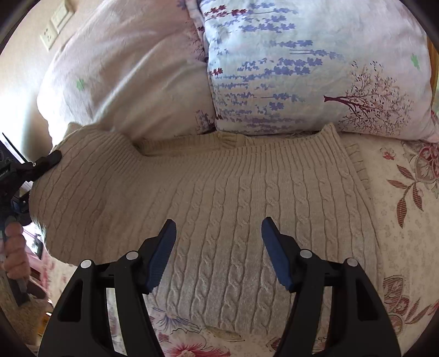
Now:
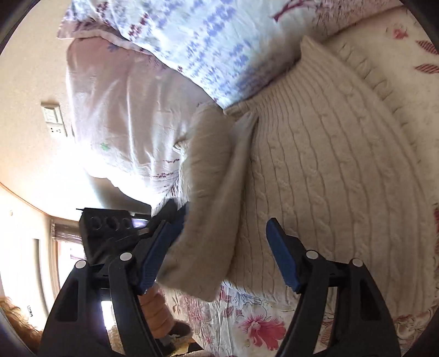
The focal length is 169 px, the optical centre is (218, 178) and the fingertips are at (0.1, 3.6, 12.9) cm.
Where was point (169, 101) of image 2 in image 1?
[177, 89]
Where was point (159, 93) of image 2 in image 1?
[176, 75]
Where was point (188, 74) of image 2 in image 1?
[221, 81]
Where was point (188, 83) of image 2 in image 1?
[205, 87]
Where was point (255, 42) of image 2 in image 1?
[298, 102]
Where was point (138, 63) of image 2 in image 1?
[184, 36]
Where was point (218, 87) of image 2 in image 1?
[237, 110]
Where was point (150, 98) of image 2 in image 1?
[164, 73]
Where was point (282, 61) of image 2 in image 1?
[300, 127]
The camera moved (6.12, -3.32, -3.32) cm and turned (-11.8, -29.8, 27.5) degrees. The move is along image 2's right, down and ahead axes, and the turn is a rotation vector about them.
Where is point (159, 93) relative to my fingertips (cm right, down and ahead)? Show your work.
Same point in image 1: (176, 75)
Lens distortion: too large to triangulate
Estimated depth ~ 22.7 cm
Right of the camera ~ -9.2 cm
Down from the camera ~ -13.1 cm
From the fingertips = (right, down, depth) - fingertips = (-9.2, -13.1, 22.7) - (0.1, 3.6, 12.9) = (-9.3, -16.7, 9.8) cm
Would the fingertips close on that exact spot? no
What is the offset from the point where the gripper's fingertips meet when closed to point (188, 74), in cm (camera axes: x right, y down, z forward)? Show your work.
Same point in image 1: (221, 81)
Lens distortion: too large to triangulate
Estimated depth ~ 18.1 cm
Right of the camera ~ -3.8 cm
Down from the camera ~ -13.1 cm
From the fingertips = (right, down, depth) - fingertips = (-3.8, -13.1, 18.1) - (0.1, 3.6, 12.9) = (-3.9, -16.7, 5.2) cm
Would the fingertips close on that exact spot? no
